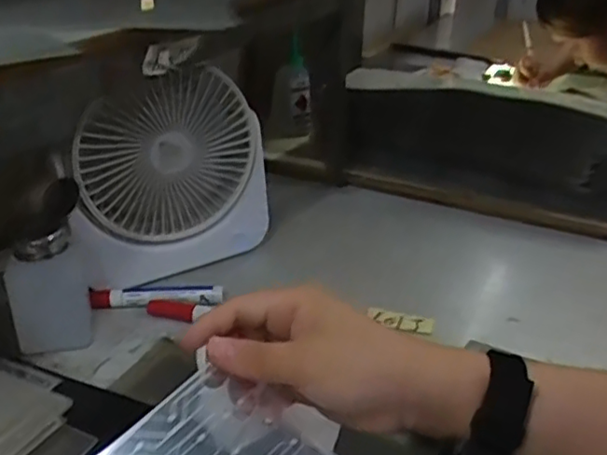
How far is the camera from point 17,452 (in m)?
0.407

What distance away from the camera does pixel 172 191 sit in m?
0.569

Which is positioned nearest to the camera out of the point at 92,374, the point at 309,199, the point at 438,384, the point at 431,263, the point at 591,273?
the point at 438,384

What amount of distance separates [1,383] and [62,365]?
5.1 cm

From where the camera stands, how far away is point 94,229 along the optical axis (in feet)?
1.807

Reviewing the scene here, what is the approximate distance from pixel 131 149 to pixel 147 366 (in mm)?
182

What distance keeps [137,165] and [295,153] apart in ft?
1.155

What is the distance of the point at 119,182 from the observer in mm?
566

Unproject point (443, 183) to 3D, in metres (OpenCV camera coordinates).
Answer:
(0.176, -0.056, 0.797)

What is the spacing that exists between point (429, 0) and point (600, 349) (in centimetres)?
108.9

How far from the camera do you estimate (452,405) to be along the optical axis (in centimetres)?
35.6

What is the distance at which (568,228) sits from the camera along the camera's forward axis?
28.49 inches

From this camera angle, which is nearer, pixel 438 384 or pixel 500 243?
pixel 438 384

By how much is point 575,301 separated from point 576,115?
26.3cm

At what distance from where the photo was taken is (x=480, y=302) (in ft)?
1.946

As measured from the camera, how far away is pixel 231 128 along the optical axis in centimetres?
57.9

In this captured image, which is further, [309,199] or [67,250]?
[309,199]

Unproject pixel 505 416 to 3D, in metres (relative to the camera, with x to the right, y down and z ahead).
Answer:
(0.112, 0.105, 0.351)

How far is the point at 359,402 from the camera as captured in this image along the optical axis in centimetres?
36.1

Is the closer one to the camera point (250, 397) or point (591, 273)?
point (250, 397)

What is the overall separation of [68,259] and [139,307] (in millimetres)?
82

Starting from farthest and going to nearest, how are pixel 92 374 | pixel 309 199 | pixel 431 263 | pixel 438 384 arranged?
pixel 309 199
pixel 431 263
pixel 92 374
pixel 438 384

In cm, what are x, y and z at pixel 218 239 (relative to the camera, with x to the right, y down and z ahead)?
(-8.1, 1.1, 60.8)
